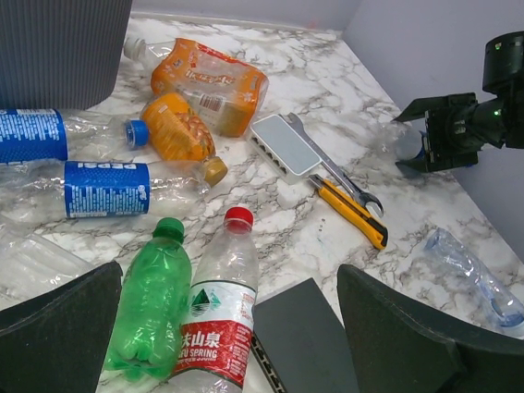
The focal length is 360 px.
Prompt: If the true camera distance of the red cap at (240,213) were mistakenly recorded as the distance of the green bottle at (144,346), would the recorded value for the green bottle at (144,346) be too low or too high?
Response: too high

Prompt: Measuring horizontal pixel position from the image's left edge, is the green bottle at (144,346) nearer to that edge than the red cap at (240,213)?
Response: yes

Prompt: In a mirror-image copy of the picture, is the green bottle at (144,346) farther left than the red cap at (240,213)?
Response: no

